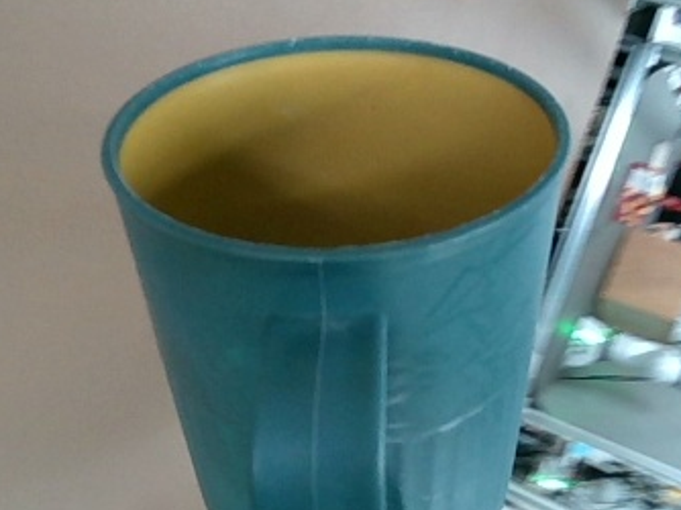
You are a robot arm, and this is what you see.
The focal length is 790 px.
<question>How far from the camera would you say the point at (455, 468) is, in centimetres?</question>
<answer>13.3 centimetres.</answer>
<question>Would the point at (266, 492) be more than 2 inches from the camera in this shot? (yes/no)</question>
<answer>Yes.</answer>
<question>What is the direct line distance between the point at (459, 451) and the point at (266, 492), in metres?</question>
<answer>0.043 metres.</answer>
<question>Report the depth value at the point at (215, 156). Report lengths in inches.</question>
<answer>6.2 inches.</answer>
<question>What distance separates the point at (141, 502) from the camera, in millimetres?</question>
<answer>668 millimetres.</answer>
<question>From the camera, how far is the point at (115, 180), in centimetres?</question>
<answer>12.2 centimetres.</answer>
